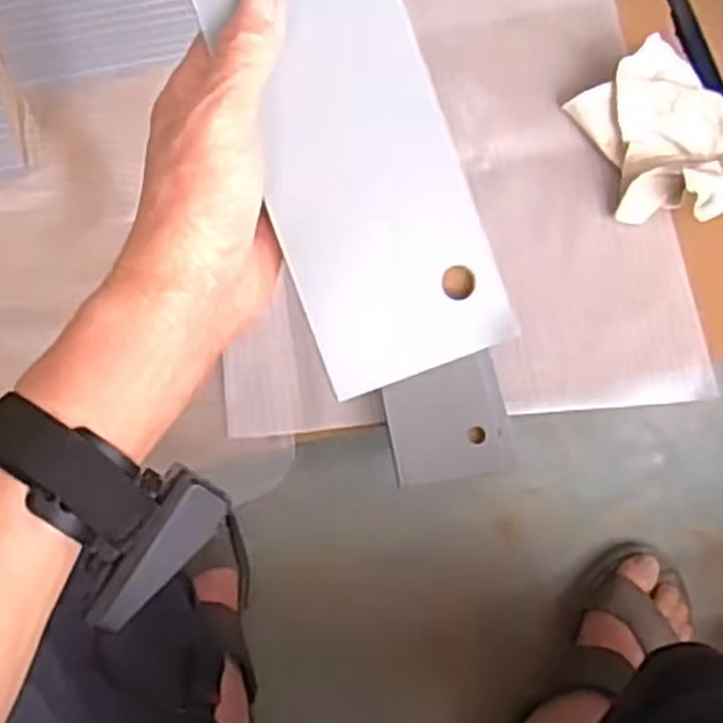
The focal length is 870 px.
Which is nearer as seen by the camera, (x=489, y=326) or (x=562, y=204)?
(x=489, y=326)

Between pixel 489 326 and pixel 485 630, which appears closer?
pixel 489 326

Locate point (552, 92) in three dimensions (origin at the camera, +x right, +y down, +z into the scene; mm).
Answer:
(170, -242, 790)

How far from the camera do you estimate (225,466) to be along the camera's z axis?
0.677 metres

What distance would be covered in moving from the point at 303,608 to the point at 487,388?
28.4cm

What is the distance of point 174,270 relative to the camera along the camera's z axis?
1.060ft

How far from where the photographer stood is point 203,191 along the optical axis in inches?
12.80

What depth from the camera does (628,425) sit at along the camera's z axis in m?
0.857

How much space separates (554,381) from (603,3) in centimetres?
36.8

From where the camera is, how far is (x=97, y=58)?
66.7 centimetres

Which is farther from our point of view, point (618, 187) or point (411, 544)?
point (411, 544)

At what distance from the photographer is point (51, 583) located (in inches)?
12.17

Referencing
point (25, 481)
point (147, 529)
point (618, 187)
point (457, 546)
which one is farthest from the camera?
point (457, 546)

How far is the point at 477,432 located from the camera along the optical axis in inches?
26.72

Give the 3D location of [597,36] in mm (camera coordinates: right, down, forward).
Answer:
(214, -297, 804)

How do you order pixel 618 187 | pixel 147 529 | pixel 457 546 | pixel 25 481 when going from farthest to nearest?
pixel 457 546
pixel 618 187
pixel 147 529
pixel 25 481

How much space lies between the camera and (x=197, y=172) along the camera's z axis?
0.325 metres

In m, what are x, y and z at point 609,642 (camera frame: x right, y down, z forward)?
(0.203, 0.232, 0.754)

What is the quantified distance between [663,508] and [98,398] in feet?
2.158

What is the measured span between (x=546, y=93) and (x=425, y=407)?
320 millimetres

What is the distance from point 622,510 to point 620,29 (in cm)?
43.9

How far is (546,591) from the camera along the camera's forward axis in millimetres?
803

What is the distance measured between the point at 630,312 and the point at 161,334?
1.637 feet
